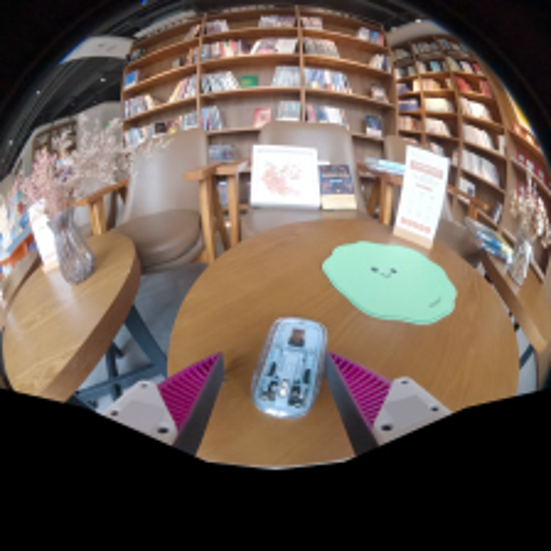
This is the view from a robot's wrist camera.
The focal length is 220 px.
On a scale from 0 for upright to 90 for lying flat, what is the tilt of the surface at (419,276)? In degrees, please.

approximately 90°

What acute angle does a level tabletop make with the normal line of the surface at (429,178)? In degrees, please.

approximately 2°

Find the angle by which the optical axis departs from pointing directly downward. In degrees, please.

approximately 53°

